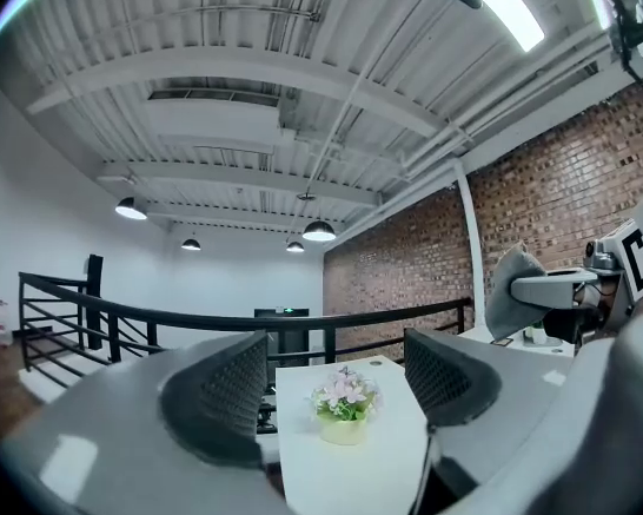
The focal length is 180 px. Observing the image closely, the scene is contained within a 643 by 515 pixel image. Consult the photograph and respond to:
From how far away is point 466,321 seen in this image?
1532 mm

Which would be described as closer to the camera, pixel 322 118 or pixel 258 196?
pixel 322 118

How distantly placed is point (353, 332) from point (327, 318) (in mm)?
3401

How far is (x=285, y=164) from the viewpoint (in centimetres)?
258.7

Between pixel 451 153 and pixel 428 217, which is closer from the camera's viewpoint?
pixel 451 153

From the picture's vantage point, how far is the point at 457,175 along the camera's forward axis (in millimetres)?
1532

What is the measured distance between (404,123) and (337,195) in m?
1.817

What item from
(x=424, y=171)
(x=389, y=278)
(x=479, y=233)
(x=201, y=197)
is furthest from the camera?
(x=201, y=197)

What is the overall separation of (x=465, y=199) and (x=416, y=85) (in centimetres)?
129.2

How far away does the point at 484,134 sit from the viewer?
120.2cm

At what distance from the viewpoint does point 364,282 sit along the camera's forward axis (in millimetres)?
3810

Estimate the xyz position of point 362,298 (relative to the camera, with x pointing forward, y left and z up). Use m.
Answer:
(3.856, -0.894, -0.931)

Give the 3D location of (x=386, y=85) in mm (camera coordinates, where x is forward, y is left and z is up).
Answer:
(1186, -589, 1649)

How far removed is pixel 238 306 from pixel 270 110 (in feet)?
18.182

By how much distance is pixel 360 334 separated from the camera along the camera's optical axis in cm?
377.8

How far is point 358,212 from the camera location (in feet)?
14.469

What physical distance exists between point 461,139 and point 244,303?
6.374 metres

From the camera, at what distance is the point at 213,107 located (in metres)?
1.195

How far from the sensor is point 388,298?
2967 mm

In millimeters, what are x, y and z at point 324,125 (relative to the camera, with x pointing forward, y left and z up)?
(1785, -5, 1557)

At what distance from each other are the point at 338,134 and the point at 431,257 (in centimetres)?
200.7

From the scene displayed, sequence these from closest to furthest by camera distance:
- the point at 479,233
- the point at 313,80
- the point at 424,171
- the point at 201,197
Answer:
1. the point at 313,80
2. the point at 479,233
3. the point at 424,171
4. the point at 201,197

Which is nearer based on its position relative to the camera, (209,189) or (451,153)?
(451,153)
